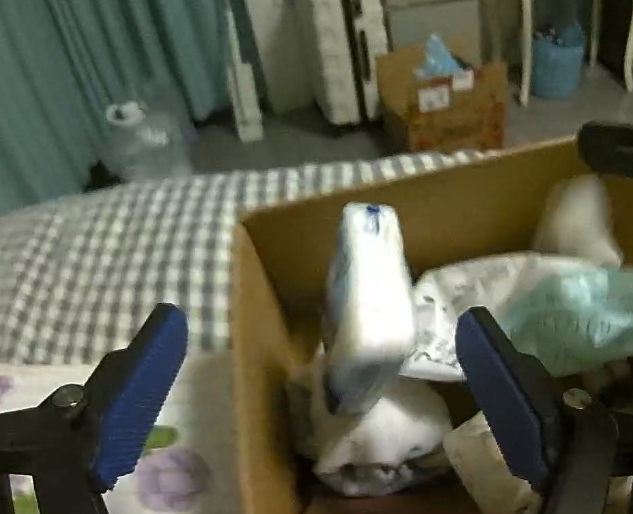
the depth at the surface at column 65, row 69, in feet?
About 5.1 ft.

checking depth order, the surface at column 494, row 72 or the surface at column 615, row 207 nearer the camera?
The surface at column 615, row 207.

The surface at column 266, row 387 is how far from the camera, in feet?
About 0.6 ft.

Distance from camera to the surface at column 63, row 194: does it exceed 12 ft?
No.

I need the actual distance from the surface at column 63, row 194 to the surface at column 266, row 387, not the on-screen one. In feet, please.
About 5.6 ft.

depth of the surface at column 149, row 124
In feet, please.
About 4.3 ft.

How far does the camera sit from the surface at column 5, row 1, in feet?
About 3.5 ft.

